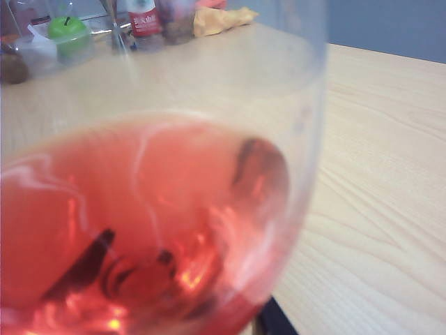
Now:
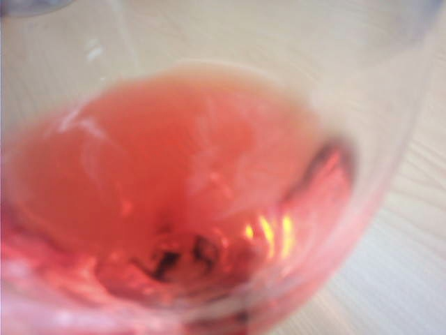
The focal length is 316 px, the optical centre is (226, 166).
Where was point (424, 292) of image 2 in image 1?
out of view
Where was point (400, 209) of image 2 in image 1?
[353, 268]
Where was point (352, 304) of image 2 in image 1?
out of view
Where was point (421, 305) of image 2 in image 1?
out of view
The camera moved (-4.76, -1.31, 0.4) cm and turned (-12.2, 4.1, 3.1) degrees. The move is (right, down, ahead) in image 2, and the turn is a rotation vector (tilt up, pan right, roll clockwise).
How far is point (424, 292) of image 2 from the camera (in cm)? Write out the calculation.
Same point in image 1: out of view, so can't triangulate
Depth by eye ≈ 17.3 cm
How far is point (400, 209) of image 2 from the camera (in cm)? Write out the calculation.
Same point in image 1: (353, 268)
Lens distortion: small
With the camera's turn undone = (353, 268) rotated by (12.2, -4.1, -3.1) degrees = (326, 190)
Disparity in x = 326 − 400 = -74 px
Pixels from centre = 326 − 226 = 100 px
Depth = (focal length × move right − pixels from centre × move ahead) ÷ disparity = (316 × (-4.76) − 100 × 0.4) ÷ (-74) = (-1504.16 − 40) ÷ (-74) = -1544.16 ÷ (-74) = 20.9 cm
